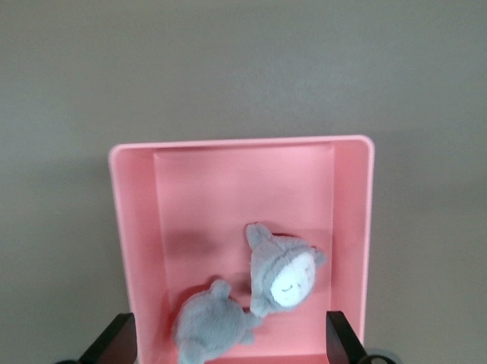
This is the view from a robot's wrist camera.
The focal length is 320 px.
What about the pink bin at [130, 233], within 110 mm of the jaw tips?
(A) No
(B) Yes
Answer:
(A)
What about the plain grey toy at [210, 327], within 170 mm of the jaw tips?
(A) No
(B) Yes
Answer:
(A)
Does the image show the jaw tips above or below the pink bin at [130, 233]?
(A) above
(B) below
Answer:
(B)
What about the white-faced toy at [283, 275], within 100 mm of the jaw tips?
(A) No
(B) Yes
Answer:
(A)
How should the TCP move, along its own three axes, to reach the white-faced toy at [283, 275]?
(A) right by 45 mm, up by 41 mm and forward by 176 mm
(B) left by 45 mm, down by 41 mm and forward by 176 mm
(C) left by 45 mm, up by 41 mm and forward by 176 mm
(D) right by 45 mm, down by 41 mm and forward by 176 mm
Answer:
(D)
